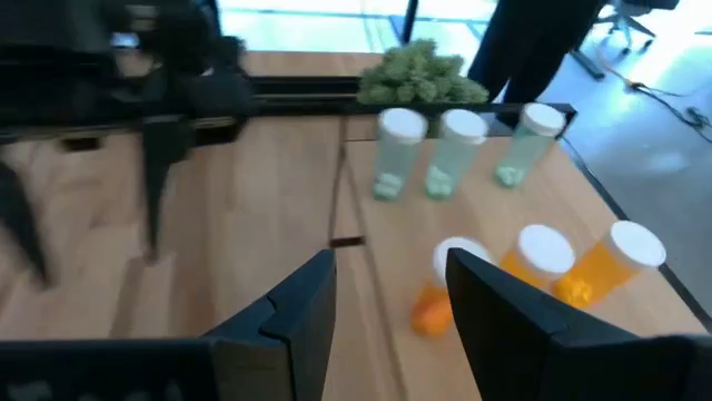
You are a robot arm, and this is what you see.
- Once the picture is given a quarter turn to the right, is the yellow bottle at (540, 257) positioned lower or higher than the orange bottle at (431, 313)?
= lower
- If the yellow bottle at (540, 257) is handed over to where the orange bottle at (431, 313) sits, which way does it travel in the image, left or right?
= left
